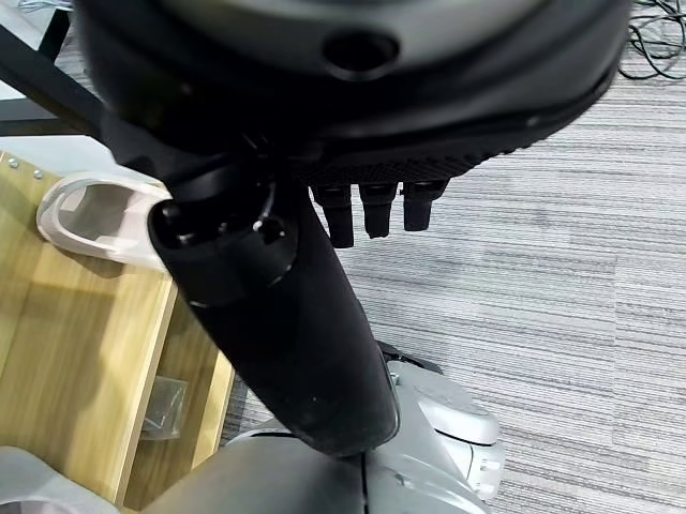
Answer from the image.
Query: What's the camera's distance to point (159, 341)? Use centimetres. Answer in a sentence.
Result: Point (159, 341) lies at roughly 37.9 centimetres from the camera.
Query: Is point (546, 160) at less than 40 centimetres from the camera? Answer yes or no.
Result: no
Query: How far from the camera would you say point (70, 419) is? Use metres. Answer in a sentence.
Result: Point (70, 419) is at a depth of 0.368 metres.
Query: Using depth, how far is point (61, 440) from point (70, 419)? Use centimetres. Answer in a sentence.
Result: A straight line from point (61, 440) to point (70, 419) would be 2.4 centimetres long.
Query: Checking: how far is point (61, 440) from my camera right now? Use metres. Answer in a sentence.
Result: Point (61, 440) appears at a camera distance of 0.363 metres.
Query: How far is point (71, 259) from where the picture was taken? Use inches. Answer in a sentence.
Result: The depth of point (71, 259) is 16.5 inches.
